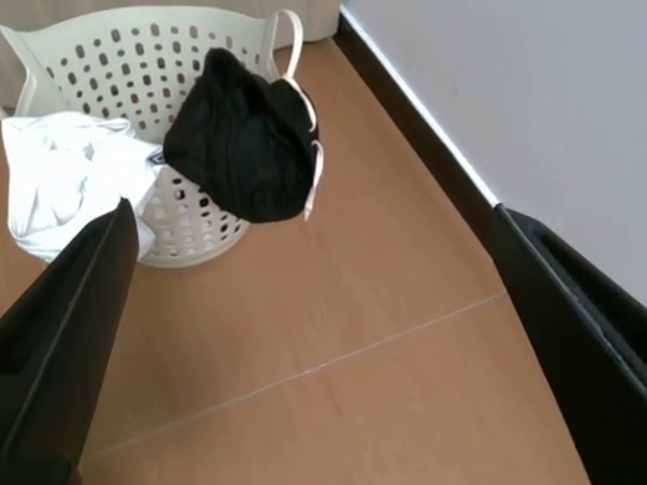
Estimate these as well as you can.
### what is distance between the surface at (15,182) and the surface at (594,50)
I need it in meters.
0.768 meters.

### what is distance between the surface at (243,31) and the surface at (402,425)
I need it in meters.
0.701 meters.

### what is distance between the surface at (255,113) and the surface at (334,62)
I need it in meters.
0.696 meters.

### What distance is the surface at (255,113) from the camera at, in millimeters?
631 millimeters.

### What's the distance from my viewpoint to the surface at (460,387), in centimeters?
83.0 centimeters.

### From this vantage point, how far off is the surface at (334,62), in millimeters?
1251 millimeters.

